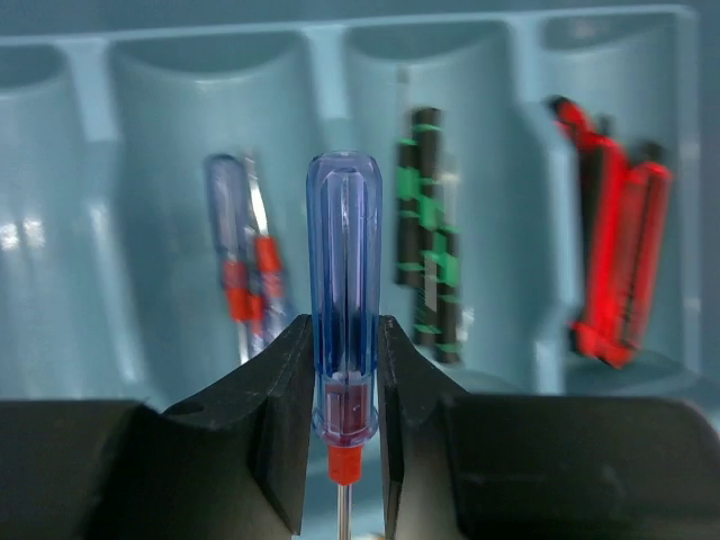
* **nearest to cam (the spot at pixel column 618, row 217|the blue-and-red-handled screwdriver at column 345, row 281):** The blue-and-red-handled screwdriver at column 345, row 281.
